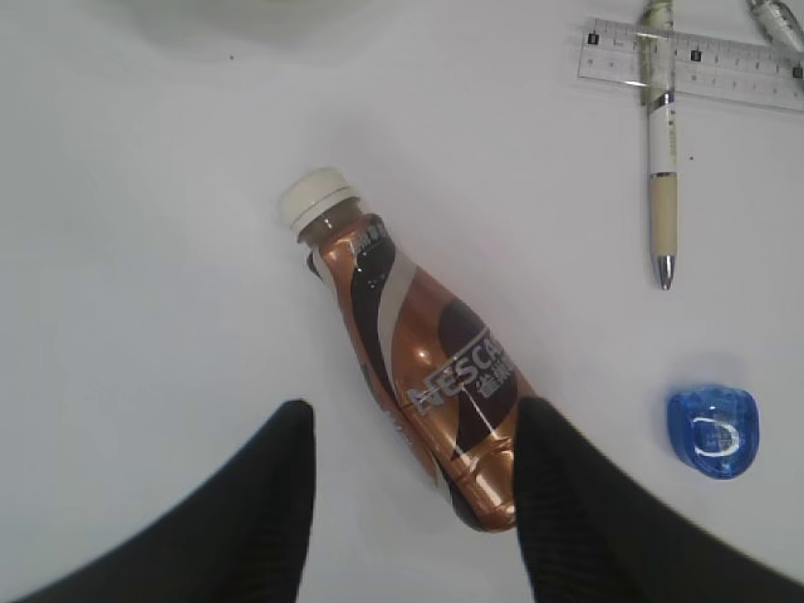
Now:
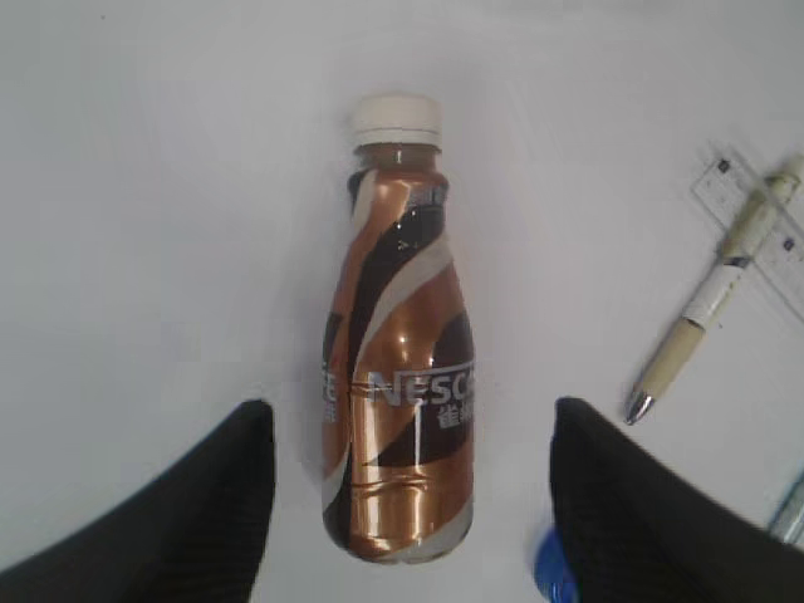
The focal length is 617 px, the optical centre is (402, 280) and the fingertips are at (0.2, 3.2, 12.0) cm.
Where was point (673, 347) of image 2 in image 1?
[659, 203]
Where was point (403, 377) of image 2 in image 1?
[432, 379]
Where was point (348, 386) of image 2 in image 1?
[401, 412]
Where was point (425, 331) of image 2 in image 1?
[427, 334]
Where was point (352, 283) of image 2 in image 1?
[356, 333]
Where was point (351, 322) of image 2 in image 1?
[372, 363]
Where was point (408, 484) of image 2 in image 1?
[497, 450]
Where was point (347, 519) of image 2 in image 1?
[469, 507]
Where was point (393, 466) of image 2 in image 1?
[475, 446]
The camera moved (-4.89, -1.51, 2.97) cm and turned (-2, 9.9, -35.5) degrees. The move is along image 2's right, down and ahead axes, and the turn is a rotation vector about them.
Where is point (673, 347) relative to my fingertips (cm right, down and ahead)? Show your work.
Match in image 1: (659, 203)
Lens distortion: small
Corrected for the turn = (659, 203) rotated by (2, -9.9, 35.5) degrees = (551, 311)
Shift in x = 551 - 673 = -122 px
Pixels from centre = 551 - 402 = 149 px
Depth = (focal length * move right - pixels from centre * move ahead) / shift = (617 * (-4.89) - 149 * 2.97) / (-122) = (-3017.13 - 442.53) / (-122) = -3459.66 / (-122) = 28.4 cm
Right of the camera = (x - centre x) * depth / focal length = (673 - 402) * 28.4 / 617 = 12.5 cm
Down from the camera = (y - centre y) * depth / focal length = (347 - 280) * 28.4 / 617 = 3.1 cm
From the fingertips = (right, down, depth) - fingertips = (12.5, 3.1, 28.4) - (0.2, 3.2, 12.0) = (12.3, -0.1, 16.4) cm
Between the fingers? no
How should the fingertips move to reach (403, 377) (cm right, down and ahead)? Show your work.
Match in image 1: (432, 379)
Lens distortion: small
Corrected for the turn = (432, 379) rotated by (2, -9.9, 35.5) degrees = (274, 326)
Shift in x = 274 - 403 = -129 px
Pixels from centre = 274 - 402 = -128 px
Depth = (focal length * move right - pixels from centre * move ahead) / shift = (617 * (-4.89) - (-128) * 2.97) / (-129) = (-3017.13 - (-380.16)) / (-129) = -2636.97 / (-129) = 20.4 cm
Right of the camera = (x - centre x) * depth / focal length = (403 - 402) * 20.4 / 617 = 0.0 cm
Down from the camera = (y - centre y) * depth / focal length = (377 - 280) * 20.4 / 617 = 3.2 cm
From the fingertips = (right, down, depth) - fingertips = (0.0, 3.2, 20.4) - (0.2, 3.2, 12.0) = (-0.2, 0.0, 8.4) cm
Between the fingers? no
